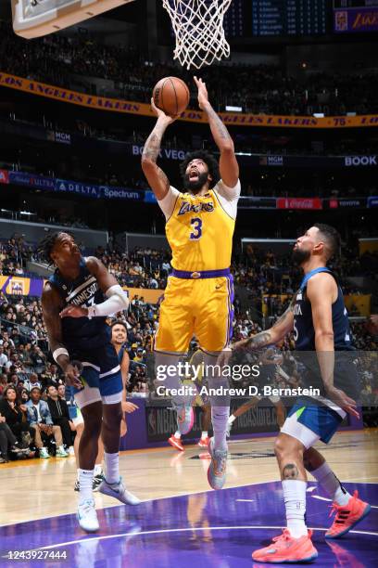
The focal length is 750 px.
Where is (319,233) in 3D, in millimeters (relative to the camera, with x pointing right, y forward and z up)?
(971, 5629, 376)

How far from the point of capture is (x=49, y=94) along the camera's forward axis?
30.9 metres

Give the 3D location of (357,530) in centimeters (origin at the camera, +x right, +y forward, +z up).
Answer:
(134, 601, -196)

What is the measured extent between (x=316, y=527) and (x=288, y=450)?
4.43ft

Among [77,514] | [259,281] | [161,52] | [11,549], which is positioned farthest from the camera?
[161,52]

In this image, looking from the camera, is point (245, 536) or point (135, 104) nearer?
point (245, 536)

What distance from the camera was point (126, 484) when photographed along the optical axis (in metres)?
9.28

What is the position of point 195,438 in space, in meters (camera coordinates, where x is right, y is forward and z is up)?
(0.15, 16.30, -3.33)

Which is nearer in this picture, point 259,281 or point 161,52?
point 259,281

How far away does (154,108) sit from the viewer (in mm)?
6781

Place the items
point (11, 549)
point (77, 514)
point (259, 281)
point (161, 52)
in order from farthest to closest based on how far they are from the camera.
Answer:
1. point (161, 52)
2. point (259, 281)
3. point (77, 514)
4. point (11, 549)

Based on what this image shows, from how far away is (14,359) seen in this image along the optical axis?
16.4 m

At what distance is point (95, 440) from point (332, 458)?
710 centimetres

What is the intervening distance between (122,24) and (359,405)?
90.1 feet

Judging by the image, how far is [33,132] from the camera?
100ft

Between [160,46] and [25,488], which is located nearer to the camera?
[25,488]

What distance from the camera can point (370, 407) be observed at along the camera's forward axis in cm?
2019

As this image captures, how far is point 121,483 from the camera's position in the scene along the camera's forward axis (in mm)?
6742

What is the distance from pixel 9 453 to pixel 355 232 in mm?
30586

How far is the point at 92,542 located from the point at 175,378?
1.72 metres

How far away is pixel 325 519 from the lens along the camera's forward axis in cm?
656

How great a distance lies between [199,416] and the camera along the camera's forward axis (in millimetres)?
15844

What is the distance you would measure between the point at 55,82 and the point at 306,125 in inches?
523
